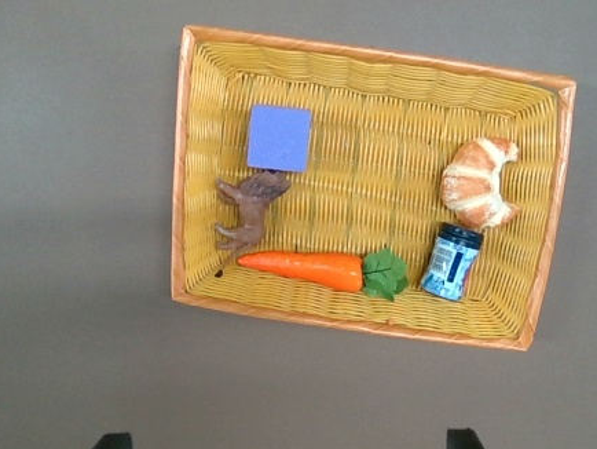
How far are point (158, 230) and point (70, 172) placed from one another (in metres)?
0.118

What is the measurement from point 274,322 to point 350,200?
0.169m

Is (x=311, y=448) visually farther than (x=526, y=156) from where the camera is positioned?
Yes

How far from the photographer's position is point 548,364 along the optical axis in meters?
0.609

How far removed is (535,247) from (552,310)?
0.349ft

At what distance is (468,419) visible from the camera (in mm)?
624

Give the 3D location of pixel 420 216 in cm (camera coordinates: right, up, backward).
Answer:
(13.7, 0.8, -59.4)

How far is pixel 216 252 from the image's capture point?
60.8cm

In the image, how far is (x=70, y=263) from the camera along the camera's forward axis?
63.3 centimetres

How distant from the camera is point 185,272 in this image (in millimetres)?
563

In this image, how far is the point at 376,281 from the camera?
57.3 centimetres

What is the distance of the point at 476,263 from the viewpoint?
0.595m

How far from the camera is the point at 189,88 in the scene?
0.534m

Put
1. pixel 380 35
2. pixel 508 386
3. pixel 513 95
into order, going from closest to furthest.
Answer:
pixel 513 95 → pixel 380 35 → pixel 508 386

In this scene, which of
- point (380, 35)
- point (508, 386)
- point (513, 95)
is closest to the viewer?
point (513, 95)

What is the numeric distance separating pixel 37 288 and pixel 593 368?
0.666 metres

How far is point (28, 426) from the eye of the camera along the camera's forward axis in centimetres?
66.6

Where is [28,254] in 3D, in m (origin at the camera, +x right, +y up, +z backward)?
(-0.315, -0.035, -0.636)

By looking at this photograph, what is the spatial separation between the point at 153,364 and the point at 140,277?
0.351 feet

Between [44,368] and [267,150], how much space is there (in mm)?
390

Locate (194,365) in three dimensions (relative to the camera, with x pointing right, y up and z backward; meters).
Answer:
(-0.124, -0.169, -0.639)

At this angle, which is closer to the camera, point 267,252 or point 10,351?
point 267,252

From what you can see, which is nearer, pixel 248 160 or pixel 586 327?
pixel 248 160
